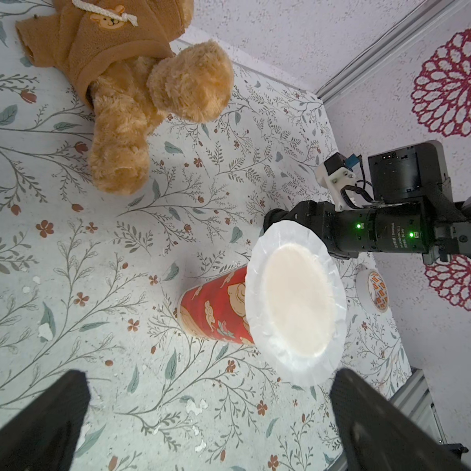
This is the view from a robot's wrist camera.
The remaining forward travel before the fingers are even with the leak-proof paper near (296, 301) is 104 mm.
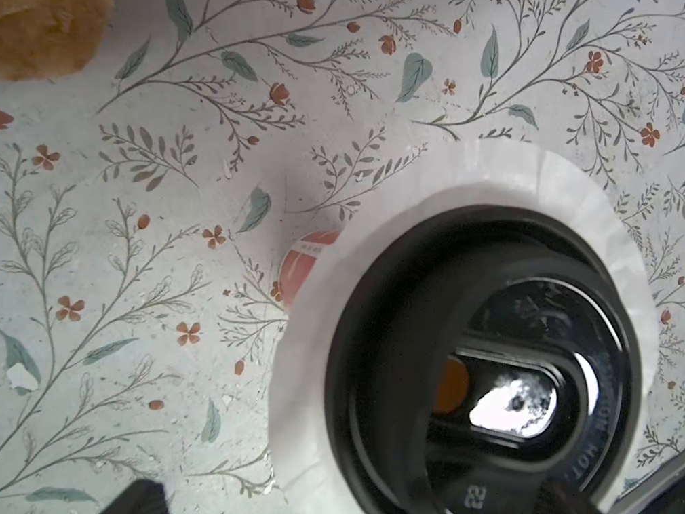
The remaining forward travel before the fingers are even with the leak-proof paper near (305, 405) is 22 mm.
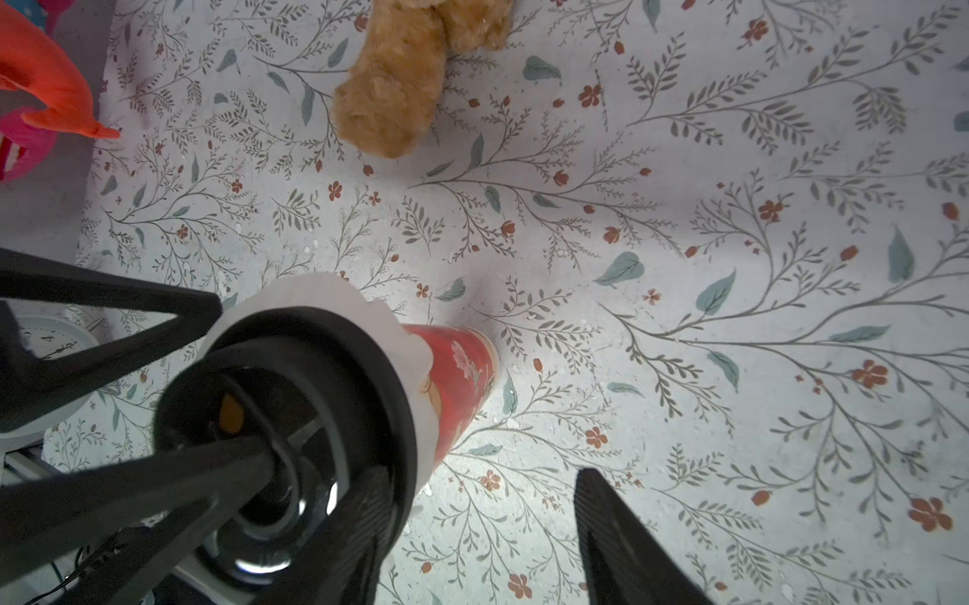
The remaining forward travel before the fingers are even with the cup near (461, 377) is 85 mm.
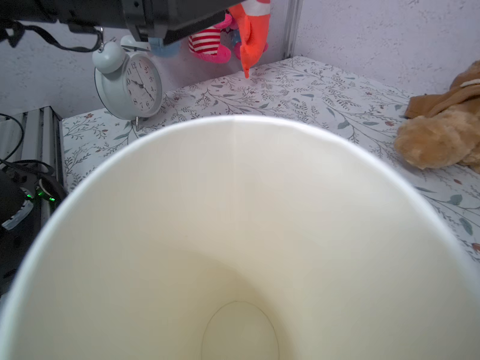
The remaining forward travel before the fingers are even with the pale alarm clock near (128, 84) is 311 mm.
